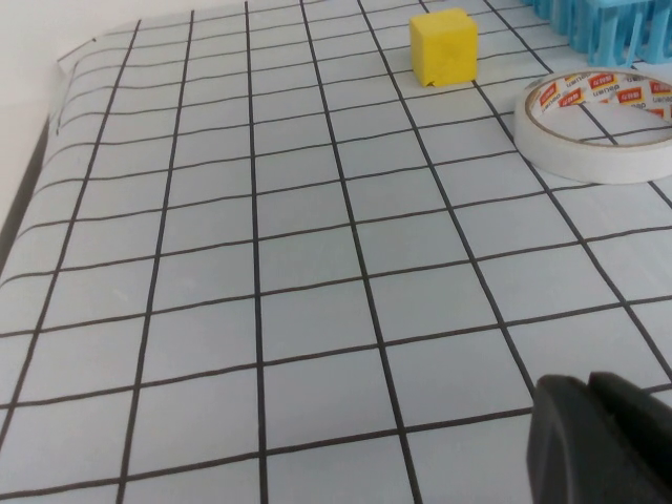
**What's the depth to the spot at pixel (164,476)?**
24.3 cm

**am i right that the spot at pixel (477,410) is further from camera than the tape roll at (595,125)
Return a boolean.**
false

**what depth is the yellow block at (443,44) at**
44.1 cm

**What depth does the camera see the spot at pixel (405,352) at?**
27.7 cm

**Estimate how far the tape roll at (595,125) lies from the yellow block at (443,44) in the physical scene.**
11.7 cm

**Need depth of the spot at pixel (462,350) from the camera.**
27.4 cm

